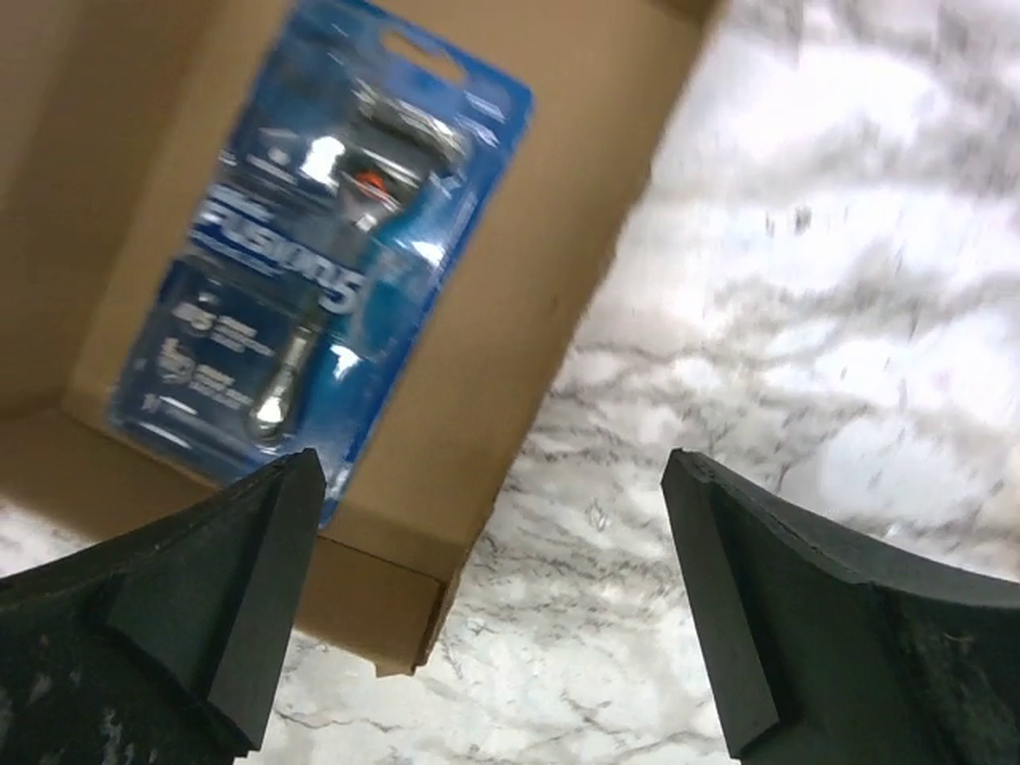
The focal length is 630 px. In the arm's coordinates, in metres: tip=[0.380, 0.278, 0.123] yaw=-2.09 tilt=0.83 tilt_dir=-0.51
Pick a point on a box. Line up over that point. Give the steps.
Box: pixel (125, 91)
Going straight down, the gripper lands at: (505, 424)
Offset right in the image: about -0.129 m
Offset up in the image: about 0.122 m
Image right, in the arm's axes = (cos(yaw), sin(yaw)) = (cos(-2.09), sin(-2.09)) = (-0.496, -0.868)
Image up, in the arm's axes = (-sin(yaw), cos(yaw)) = (0.868, -0.496)
Move = offset right * image right + offset up * image up = -0.129 * (-0.496, -0.868) + 0.122 * (0.868, -0.496) = (0.170, 0.051) m
New position = tip + move = (0.380, 0.278) + (0.170, 0.051) = (0.550, 0.329) m
Length of the move = sqrt(0.170^2 + 0.051^2) = 0.177 m
Lined up already (within 0.02 m)? 0.177 >= 0.02, so no
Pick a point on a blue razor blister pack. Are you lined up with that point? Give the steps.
Blue razor blister pack: pixel (362, 163)
Going straight down, the gripper lands at: (505, 424)
Offset right in the image: about -0.054 m
Offset up in the image: about 0.105 m
Image right, in the arm's axes = (cos(yaw), sin(yaw)) = (cos(-2.09), sin(-2.09)) = (-0.496, -0.868)
Image up, in the arm's axes = (-sin(yaw), cos(yaw)) = (0.868, -0.496)
Move = offset right * image right + offset up * image up = -0.054 * (-0.496, -0.868) + 0.105 * (0.868, -0.496) = (0.118, -0.005) m
New position = tip + move = (0.380, 0.278) + (0.118, -0.005) = (0.498, 0.273) m
Length of the move = sqrt(0.118^2 + (-0.005)^2) = 0.118 m
Lined up (within 0.02 m)? 0.118 >= 0.02, so no
